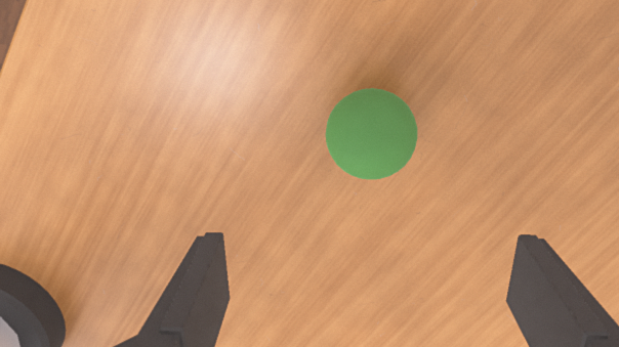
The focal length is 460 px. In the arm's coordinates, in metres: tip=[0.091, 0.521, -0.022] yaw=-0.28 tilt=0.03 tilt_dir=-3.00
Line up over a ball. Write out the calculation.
Ball: pixel (371, 133)
Spot straight below the gripper: (362, 160)
Gap right in the image ≈ 0.003 m
Gap up in the image ≈ 0.012 m
Image right, in the arm's axes = (cos(yaw), sin(yaw)) = (cos(-0.28), sin(-0.28)) = (0.961, -0.276)
Image up, in the arm's axes = (-sin(yaw), cos(yaw)) = (0.276, 0.961)
Move = gap right × image right + gap up × image up = 0.003 × (0.961, -0.276) + 0.012 × (0.276, 0.961) = (0.006, 0.011) m
New position = tip + move = (0.091, 0.521) + (0.006, 0.011) = (0.097, 0.532) m
Distance to move = √(0.006² + 0.011²) = 0.013 m
Already lined up (within 0.02 m)? 0.013 < 0.02, so yes
